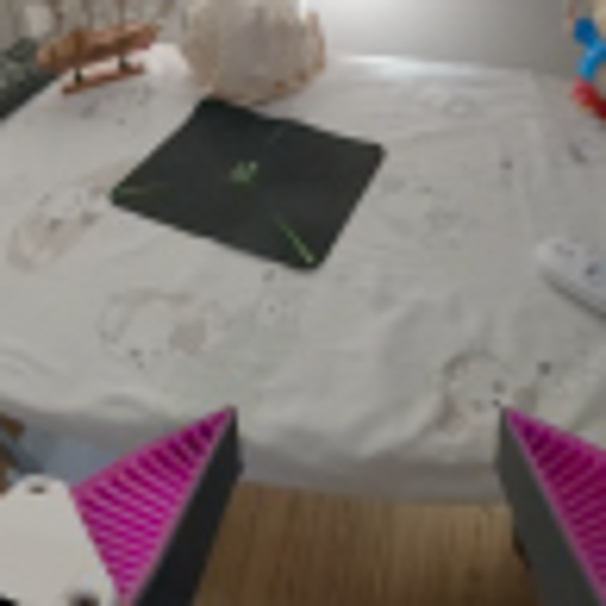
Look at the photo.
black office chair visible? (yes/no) no
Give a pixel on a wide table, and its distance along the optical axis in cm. x=427, y=359, 43.1 centimeters
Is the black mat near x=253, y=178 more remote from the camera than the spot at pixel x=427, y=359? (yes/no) yes
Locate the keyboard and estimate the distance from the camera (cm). not found
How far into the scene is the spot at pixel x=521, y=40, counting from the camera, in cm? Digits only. 88.9
